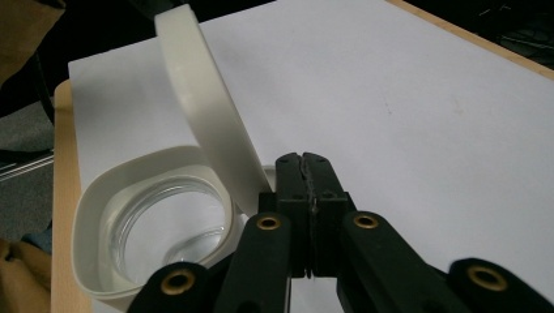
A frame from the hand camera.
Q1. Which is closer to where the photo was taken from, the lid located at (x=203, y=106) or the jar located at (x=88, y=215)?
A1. the lid

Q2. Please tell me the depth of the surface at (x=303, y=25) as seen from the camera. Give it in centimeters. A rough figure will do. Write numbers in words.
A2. forty-four centimetres

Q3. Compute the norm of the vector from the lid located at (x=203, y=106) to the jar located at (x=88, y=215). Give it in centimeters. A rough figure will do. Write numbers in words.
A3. ten centimetres

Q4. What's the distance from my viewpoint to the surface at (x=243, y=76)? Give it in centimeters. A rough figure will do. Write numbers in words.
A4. thirty-seven centimetres

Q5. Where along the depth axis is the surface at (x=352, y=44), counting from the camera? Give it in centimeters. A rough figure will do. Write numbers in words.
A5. thirty-nine centimetres

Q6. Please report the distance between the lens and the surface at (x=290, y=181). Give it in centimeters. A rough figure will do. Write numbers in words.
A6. nine centimetres

